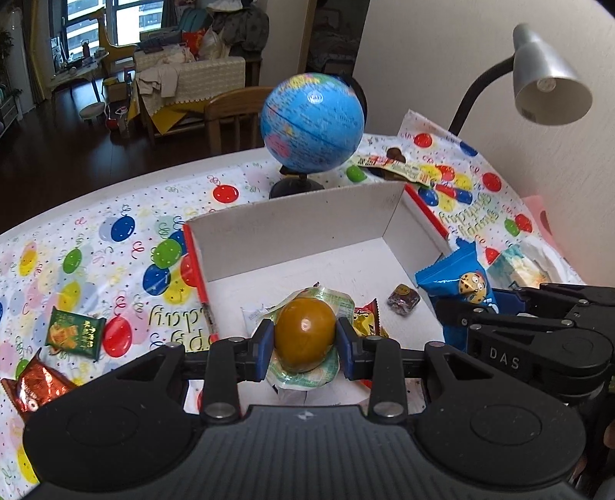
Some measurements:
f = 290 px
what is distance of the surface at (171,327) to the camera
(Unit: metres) 0.303 m
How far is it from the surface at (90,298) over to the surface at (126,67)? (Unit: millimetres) 4229 mm
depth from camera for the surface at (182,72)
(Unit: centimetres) 136.3 cm
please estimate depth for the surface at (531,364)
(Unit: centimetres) 9.3 cm
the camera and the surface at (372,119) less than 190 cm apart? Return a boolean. true
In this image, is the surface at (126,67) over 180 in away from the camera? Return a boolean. false
